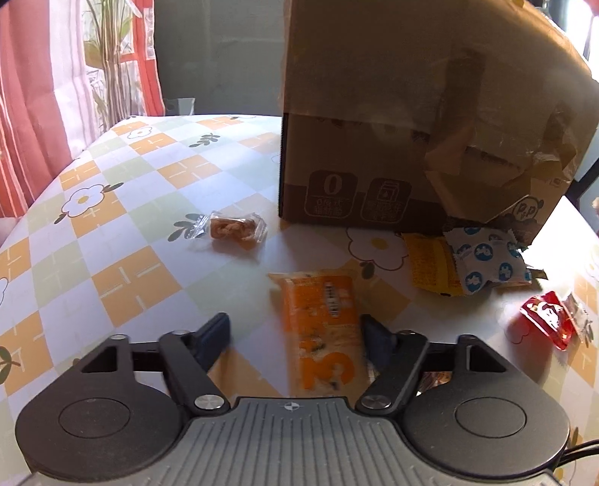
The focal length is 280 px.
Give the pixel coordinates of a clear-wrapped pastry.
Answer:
[234, 229]

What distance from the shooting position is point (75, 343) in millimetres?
134

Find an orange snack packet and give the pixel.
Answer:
[321, 321]

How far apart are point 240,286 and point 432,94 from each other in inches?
7.13

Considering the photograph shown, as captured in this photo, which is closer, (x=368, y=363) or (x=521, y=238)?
(x=368, y=363)

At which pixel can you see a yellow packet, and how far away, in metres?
[431, 261], 0.204 metres

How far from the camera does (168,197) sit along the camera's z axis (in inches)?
9.79

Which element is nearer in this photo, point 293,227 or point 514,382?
point 514,382

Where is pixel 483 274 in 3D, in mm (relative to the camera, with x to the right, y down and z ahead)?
(141, 23, 184)

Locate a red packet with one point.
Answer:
(545, 314)

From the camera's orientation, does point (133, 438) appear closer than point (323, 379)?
Yes

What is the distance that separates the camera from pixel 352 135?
0.584ft

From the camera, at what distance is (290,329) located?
156 millimetres

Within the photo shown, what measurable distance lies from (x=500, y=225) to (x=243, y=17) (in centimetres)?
135.3

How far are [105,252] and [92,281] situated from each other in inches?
1.20

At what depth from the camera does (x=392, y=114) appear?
0.164 metres

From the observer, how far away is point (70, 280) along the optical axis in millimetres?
167

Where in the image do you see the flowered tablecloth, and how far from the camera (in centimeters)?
[121, 276], 17.8 centimeters

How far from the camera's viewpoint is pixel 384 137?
0.177 m

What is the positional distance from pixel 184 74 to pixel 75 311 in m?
1.369

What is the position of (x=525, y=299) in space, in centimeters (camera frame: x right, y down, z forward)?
(21.1, 5.0, 19.8)

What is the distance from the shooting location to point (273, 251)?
211mm
